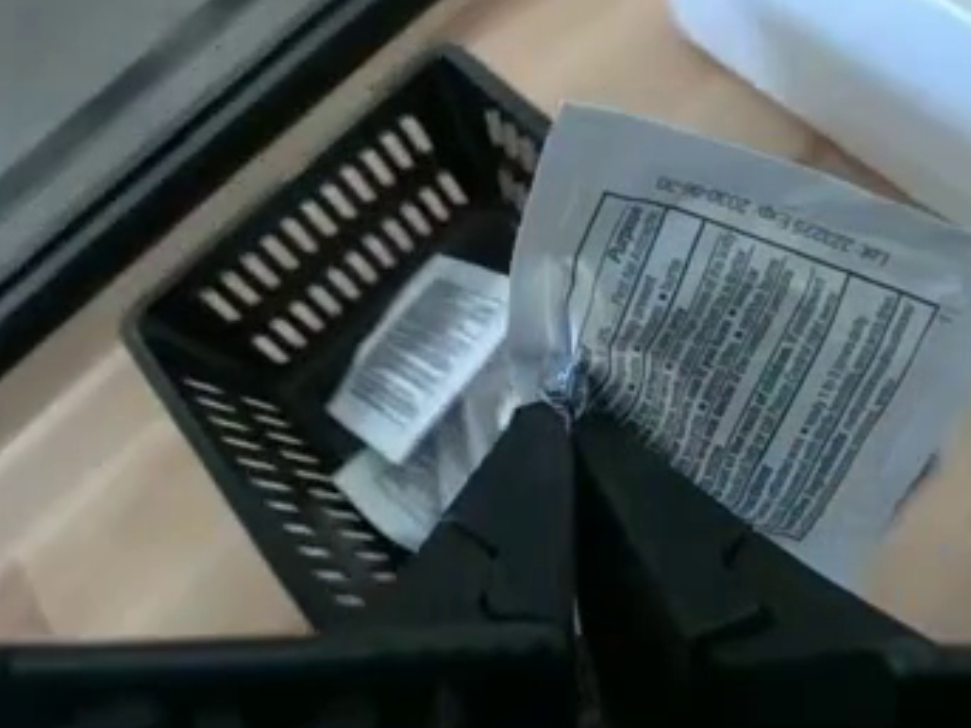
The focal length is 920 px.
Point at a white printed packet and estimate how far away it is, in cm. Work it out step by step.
Location: (754, 310)
Edges: (532, 194), (949, 429)
Size in pixels = √((949 - 532)² + (429 - 194)²) = 479 px
Actual size ≈ 5.7 cm
Depth = focal length · actual size / size in pixels = 920 · 5.7 / 479 = 10.9 cm
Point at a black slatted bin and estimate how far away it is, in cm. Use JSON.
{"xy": [250, 327], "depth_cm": 24.6}
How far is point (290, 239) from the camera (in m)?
0.240
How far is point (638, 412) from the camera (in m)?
0.108
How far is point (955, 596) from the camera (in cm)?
20.3
